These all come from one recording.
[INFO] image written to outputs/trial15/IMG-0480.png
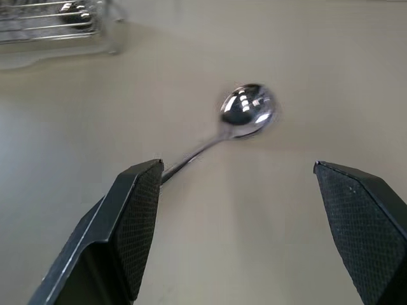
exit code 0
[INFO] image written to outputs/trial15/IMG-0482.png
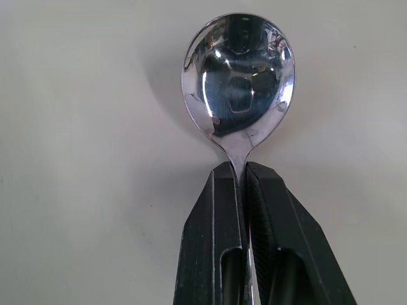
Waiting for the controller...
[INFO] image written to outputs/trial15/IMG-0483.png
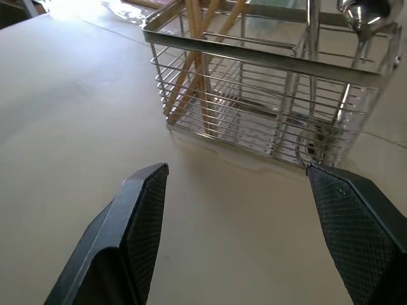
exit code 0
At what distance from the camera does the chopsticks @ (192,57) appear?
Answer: 27.5cm
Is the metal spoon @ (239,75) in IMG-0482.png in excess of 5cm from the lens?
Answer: yes
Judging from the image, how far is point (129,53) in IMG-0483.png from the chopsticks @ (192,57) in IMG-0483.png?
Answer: 27.8cm
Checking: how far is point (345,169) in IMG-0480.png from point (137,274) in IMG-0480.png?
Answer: 7.4cm
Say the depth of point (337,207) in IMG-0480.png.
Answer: 8.4cm
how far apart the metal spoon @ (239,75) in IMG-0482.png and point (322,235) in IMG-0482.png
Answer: 6.3cm
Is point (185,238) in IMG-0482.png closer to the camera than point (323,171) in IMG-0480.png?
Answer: yes
